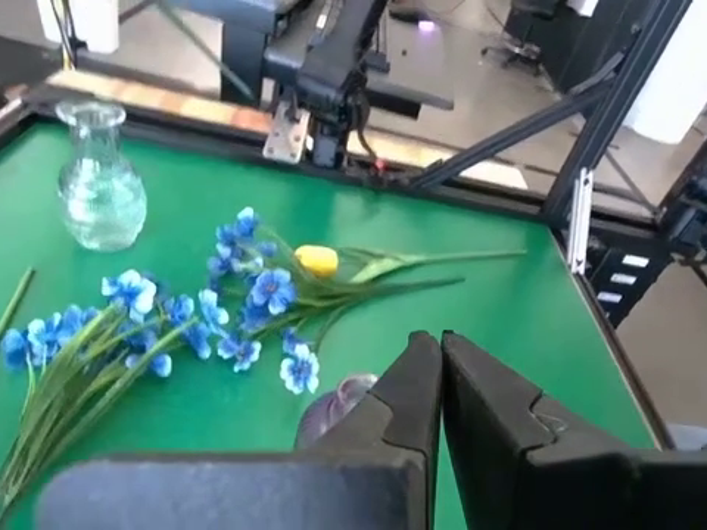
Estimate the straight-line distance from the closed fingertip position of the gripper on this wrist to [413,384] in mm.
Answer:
34

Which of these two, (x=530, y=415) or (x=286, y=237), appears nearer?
(x=530, y=415)

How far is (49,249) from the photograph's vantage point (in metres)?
0.477

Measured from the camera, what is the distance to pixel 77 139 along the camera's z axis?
430 millimetres

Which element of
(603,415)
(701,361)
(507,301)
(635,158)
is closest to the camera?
(603,415)

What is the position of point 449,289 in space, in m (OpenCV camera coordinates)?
(0.116, 0.029, 0.561)

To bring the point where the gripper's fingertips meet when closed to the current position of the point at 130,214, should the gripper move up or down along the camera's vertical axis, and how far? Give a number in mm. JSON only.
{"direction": "up", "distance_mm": 69}

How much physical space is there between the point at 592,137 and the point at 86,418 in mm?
659

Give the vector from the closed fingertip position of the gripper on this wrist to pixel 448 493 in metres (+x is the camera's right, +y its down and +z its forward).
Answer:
(0.054, 0.159, 0.256)

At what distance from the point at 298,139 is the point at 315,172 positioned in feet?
0.233

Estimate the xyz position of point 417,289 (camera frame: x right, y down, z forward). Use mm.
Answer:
(75, 28, 548)

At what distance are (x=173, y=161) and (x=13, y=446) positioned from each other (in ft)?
1.344

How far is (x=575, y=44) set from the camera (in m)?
4.266

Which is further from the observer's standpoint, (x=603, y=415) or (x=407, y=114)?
(x=407, y=114)

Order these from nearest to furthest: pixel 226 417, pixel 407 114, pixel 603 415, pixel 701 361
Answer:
pixel 226 417, pixel 603 415, pixel 407 114, pixel 701 361

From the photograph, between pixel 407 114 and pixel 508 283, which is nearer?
pixel 508 283

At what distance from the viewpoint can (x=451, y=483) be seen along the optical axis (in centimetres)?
37.0

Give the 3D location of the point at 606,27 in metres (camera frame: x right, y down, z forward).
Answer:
(2.146, -2.025, 3.854)

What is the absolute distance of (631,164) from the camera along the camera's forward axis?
11.372ft

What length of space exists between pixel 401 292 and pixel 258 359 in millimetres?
184

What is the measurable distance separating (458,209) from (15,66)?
2.705 meters

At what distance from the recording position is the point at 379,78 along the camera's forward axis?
884 mm

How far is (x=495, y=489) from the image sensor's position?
0.214ft

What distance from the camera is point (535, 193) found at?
76.3 centimetres

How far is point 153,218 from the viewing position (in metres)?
0.545

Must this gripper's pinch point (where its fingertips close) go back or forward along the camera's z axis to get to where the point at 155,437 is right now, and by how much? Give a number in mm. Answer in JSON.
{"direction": "forward", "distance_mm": 247}

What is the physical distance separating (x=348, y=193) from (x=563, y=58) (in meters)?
4.686
